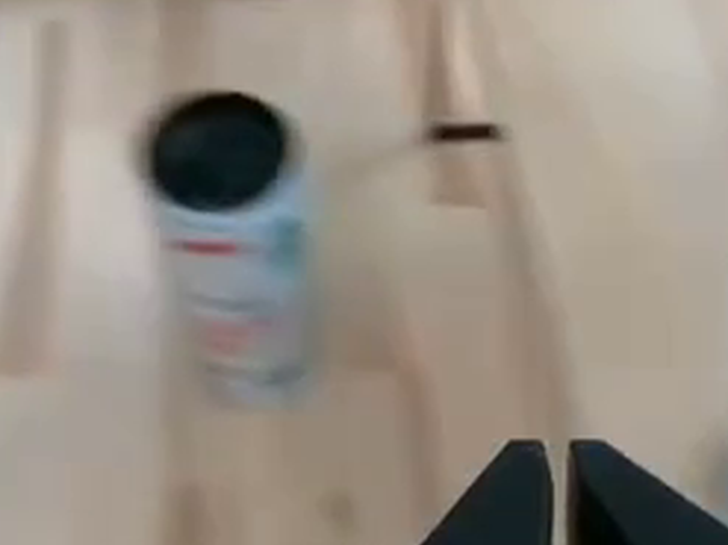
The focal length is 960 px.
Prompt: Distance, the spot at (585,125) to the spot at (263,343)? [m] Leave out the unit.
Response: 0.158

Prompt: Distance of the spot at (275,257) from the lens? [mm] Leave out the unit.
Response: 364

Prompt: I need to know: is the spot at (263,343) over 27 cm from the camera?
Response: yes

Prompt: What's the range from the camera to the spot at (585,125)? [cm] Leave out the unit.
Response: 36.8

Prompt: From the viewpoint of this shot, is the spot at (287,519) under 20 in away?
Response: yes

